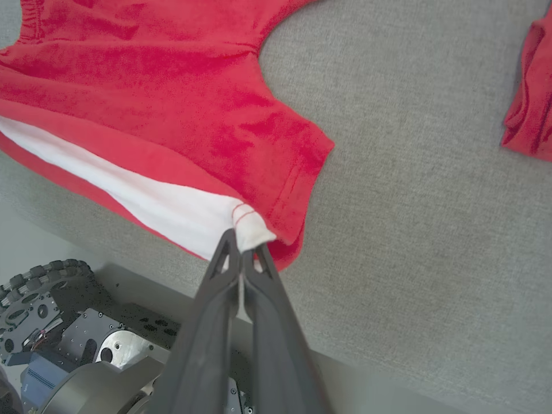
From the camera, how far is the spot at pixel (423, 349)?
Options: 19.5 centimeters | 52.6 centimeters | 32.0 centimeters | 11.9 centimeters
19.5 centimeters
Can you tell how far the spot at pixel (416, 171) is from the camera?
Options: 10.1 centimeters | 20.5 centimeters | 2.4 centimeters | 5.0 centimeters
20.5 centimeters
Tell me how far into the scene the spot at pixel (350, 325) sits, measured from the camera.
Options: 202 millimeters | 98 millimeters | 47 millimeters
202 millimeters
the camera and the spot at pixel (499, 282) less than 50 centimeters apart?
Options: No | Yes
Yes
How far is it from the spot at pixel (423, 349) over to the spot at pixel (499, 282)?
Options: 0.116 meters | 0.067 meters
0.067 meters
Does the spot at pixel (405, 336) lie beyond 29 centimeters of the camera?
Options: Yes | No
No
